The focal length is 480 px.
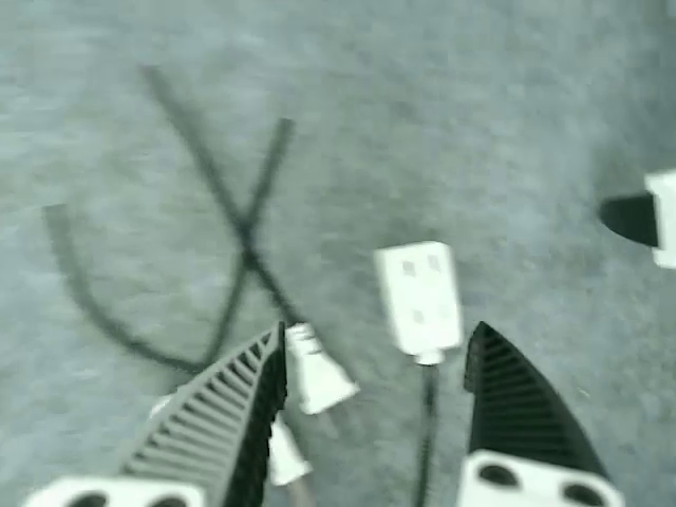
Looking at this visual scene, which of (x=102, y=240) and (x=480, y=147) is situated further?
(x=480, y=147)

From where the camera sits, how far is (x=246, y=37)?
214mm

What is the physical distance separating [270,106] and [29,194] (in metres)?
0.107

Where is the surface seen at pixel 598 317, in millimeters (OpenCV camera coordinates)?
(134, 34, 238)

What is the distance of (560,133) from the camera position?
237 millimetres

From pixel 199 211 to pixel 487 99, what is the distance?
145 mm

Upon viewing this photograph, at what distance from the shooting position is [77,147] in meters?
0.202

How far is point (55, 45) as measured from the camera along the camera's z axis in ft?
0.663

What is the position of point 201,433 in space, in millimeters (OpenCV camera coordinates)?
(-22, 32, 85)

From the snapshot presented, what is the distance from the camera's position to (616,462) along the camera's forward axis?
0.788 ft

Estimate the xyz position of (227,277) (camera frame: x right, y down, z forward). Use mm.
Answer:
(-43, 12, 208)

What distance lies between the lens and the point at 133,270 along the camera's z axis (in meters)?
0.203

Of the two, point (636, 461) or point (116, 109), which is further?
point (636, 461)

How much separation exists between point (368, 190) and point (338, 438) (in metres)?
0.112

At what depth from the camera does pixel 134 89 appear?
0.676 ft

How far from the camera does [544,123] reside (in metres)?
0.236

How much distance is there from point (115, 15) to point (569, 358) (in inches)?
10.25

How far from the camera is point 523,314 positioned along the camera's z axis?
0.756ft

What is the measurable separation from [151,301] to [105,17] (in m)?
0.123

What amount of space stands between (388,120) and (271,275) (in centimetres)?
8.9

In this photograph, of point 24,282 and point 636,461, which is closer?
point 24,282
